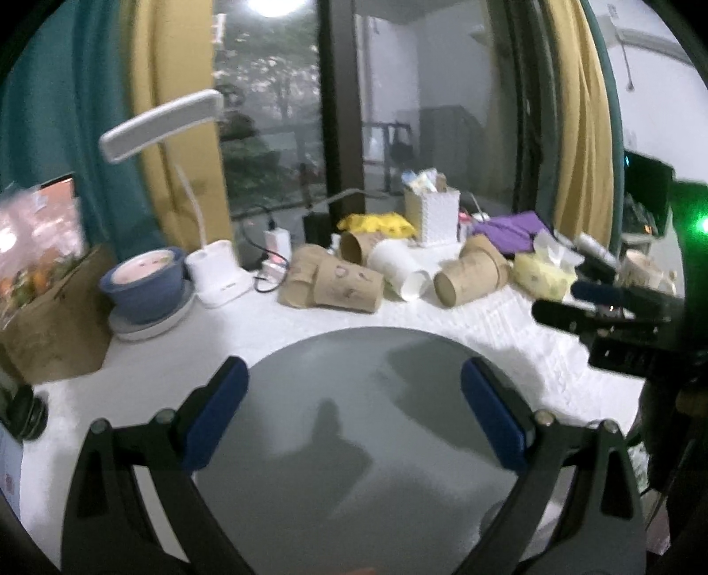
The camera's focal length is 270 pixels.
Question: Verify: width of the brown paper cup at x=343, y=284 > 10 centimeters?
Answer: no

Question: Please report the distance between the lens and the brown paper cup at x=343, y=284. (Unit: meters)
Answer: 0.358 meters, roughly.

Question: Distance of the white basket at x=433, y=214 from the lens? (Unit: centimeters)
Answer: That's 53.3 centimeters.

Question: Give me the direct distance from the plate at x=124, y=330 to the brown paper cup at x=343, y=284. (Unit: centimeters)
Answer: The distance is about 35.6 centimeters.

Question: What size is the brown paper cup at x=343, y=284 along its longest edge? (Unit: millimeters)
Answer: 91 millimeters end to end.

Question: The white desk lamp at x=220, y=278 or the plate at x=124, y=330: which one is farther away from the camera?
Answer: I think the white desk lamp.

